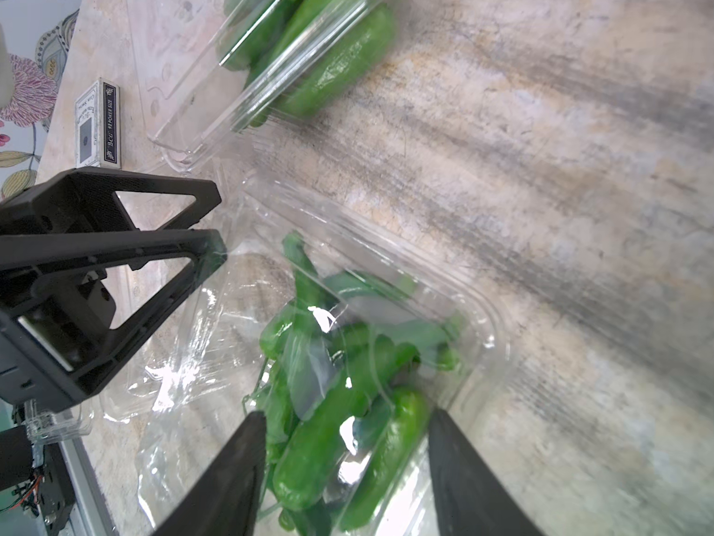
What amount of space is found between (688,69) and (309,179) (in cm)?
17.1

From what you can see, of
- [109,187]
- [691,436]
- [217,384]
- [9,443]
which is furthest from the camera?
[9,443]

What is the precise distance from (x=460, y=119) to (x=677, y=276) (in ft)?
0.337

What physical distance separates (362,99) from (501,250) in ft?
0.361

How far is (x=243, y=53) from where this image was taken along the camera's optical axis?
0.556ft

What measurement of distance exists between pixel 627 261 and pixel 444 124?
0.310 ft

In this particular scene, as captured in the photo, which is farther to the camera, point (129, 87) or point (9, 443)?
point (9, 443)

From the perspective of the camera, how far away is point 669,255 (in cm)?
11.9

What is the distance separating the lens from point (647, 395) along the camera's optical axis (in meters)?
0.122

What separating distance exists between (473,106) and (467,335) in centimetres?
10.2

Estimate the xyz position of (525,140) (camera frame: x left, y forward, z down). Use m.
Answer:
(-0.075, 0.141, -0.054)

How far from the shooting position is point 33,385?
4.70 inches

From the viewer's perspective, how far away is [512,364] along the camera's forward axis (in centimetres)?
14.3

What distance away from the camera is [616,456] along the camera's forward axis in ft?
0.416

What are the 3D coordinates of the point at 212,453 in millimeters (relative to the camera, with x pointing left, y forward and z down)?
(110, 237, 131)

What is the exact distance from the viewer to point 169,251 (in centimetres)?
14.3

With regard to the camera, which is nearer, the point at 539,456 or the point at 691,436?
the point at 691,436

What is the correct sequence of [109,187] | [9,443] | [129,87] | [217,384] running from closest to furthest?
[109,187] < [217,384] < [129,87] < [9,443]

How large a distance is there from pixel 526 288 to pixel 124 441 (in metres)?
0.371

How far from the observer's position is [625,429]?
12.5 cm

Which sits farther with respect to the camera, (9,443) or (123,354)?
(9,443)

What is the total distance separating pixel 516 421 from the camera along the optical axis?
142 mm

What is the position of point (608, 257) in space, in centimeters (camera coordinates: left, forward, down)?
(-9.9, 12.8, -0.4)
